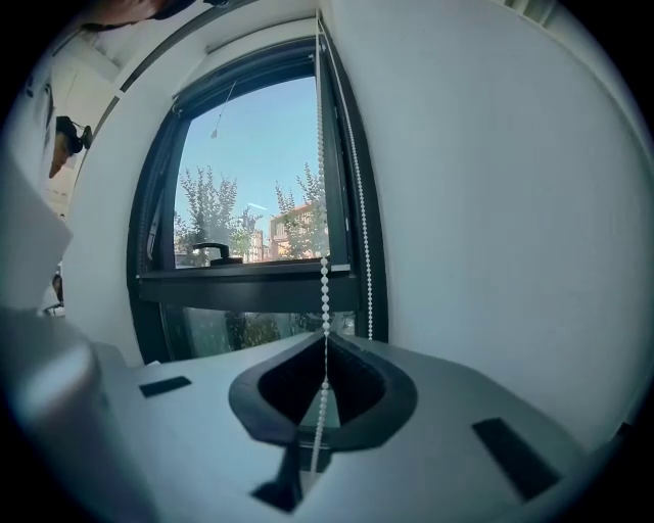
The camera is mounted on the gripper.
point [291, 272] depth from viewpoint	10.4in.
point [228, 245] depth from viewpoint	15.6in.
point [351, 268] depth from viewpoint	10.1in.
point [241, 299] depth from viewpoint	11.3in.
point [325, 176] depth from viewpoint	10.6in.
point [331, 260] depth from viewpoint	10.1in.
